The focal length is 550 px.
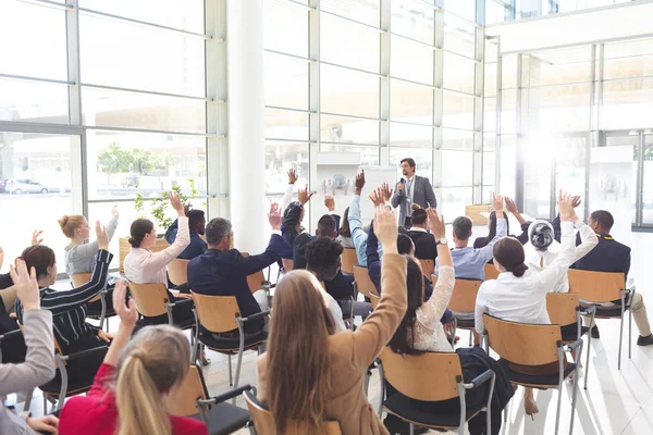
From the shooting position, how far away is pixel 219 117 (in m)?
10.3

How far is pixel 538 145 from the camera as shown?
659 inches

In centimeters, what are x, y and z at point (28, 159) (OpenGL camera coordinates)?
(-435, 85, -807)

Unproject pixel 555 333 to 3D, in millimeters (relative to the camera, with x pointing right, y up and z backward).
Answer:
(1286, -651, -3102)

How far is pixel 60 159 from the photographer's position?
8.48m

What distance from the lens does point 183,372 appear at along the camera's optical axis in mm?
1594

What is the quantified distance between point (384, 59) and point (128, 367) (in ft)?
41.7

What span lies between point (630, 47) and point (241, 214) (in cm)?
1230

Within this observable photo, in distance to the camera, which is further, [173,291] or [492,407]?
[173,291]

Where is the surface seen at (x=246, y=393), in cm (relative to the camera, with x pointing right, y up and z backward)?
(-31, -69, -217)

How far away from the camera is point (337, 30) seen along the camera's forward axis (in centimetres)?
1216

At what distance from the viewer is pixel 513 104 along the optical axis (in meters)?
16.9

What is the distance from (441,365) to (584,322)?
370cm

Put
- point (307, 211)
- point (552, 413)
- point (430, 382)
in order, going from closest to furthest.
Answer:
1. point (430, 382)
2. point (552, 413)
3. point (307, 211)

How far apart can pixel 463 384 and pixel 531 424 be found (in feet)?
4.81

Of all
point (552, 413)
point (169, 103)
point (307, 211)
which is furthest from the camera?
point (307, 211)

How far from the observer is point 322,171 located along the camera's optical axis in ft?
32.5

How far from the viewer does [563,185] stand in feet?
54.6

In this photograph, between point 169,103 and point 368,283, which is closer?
point 368,283

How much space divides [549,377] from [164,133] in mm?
7976

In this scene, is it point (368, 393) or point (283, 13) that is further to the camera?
point (283, 13)

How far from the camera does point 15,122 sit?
7.74 m

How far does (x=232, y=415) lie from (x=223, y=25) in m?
8.82
